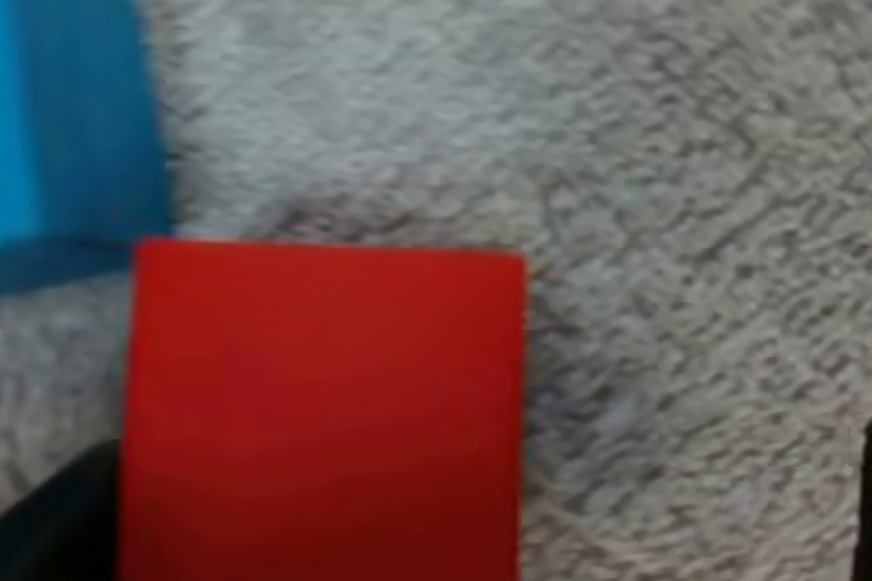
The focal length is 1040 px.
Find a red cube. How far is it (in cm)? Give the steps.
Position in the image: (322, 434)
Edge pixels: (125, 434), (519, 445)
Size in the image = √((519 - 125)² + (445 - 434)²) = 394 px
Physical size ≈ 3.7 cm
Depth = focal length × physical size / size in the image = 1040 × 3.7 / 394 = 9.8 cm
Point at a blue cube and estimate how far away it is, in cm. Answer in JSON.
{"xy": [12, 67], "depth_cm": 10.0}
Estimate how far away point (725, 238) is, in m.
0.139
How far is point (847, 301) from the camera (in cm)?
13.8
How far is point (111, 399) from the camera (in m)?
0.139
